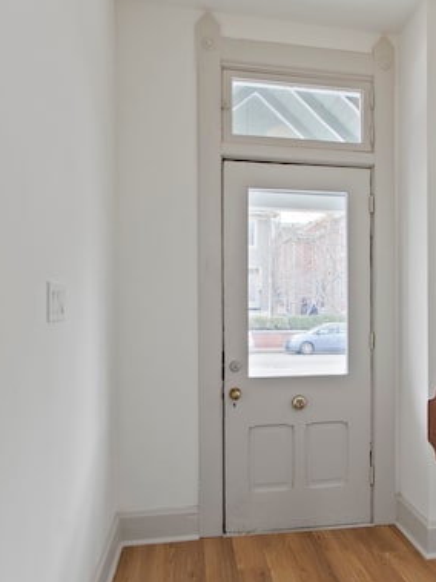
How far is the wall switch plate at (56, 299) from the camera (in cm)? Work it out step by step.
Endpoints: (54, 281), (54, 323)
Actual size ≈ 11.8 cm
Size in pixels = 323 − 281 = 42 px
Focal length ≈ 510 px
Distance from the camera = focal length × actual size ÷ size in pixels = 510 × 11.8 ÷ 42 = 143.3 cm
